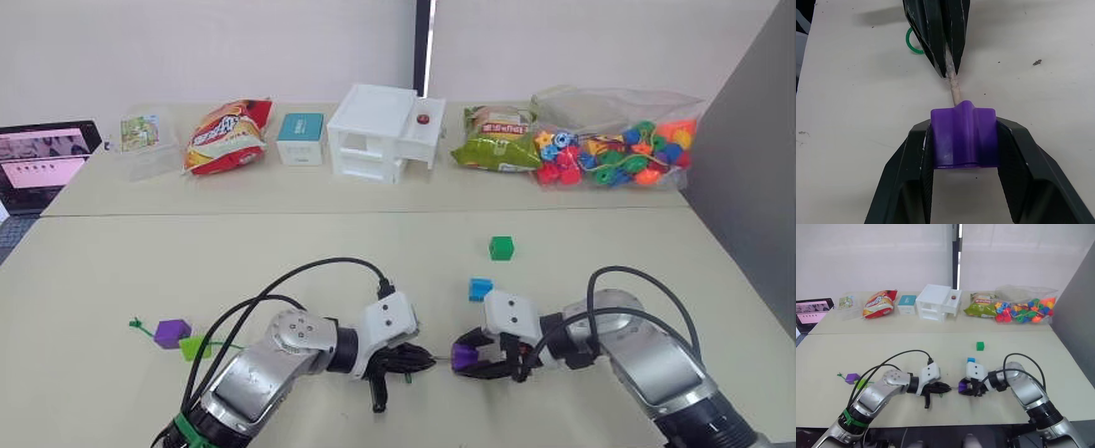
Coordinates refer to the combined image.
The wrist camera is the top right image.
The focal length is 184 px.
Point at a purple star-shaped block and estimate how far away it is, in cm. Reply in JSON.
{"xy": [964, 135], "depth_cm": 7.9}
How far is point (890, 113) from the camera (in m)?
0.115
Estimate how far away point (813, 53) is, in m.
0.137
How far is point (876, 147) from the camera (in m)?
0.107
